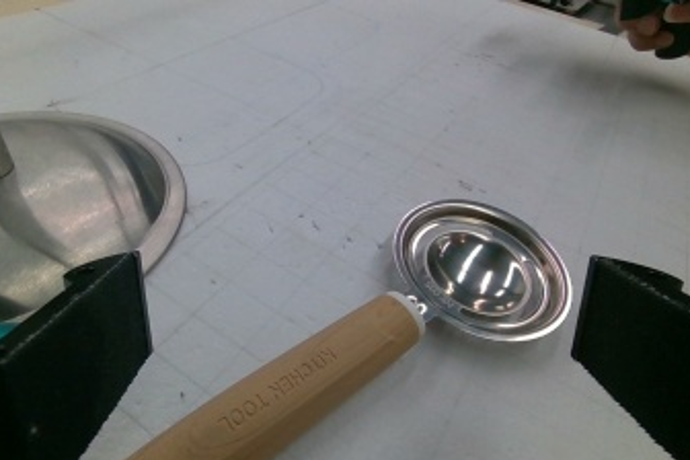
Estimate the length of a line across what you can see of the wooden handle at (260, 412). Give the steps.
Real span ≈ 2.2 cm
Edge pixels: (240, 382), (284, 446)
Span in the image = √((284 - 240)² + (446 - 382)²) = 78 px
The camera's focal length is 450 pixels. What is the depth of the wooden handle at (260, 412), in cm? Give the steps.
Distance = focal length × real span / span in the image = 450 × 2.2 / 78 = 12.7 cm
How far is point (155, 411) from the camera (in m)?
0.14
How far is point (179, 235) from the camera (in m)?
0.19
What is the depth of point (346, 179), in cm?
24.0
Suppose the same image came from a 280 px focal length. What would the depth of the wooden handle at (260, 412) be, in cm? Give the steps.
Distance = focal length × real span / span in the image = 280 × 2.2 / 78 = 7.9 cm
